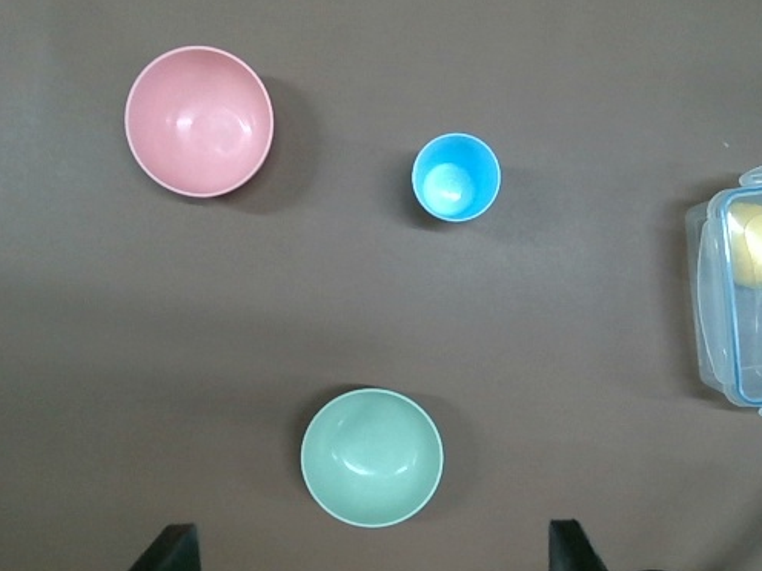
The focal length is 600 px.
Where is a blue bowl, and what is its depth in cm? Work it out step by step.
Pixel: (458, 171)
Edge pixels: (456, 134), (456, 221)
Apparent span = 221 - 134 = 87 px
Actual span: about 8.4 cm
Depth = focal length * actual span / apparent span = 600 * 8.4 / 87 = 57.9 cm
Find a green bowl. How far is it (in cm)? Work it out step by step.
Pixel: (372, 444)
Edge pixels: (322, 408), (421, 507)
Apparent span = sqrt((421 - 322)^2 + (507 - 408)^2) = 140 px
Actual span: about 13.9 cm
Depth = focal length * actual span / apparent span = 600 * 13.9 / 140 = 59.6 cm
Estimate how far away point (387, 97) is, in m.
0.593
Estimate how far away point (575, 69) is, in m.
0.594
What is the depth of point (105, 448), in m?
0.612
